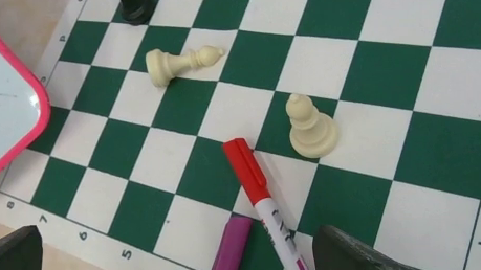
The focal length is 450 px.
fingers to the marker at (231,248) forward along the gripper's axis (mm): 38
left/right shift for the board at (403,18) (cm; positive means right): 11.8
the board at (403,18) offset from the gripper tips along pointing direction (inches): 5.4
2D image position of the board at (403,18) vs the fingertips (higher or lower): higher
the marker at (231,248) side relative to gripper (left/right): right
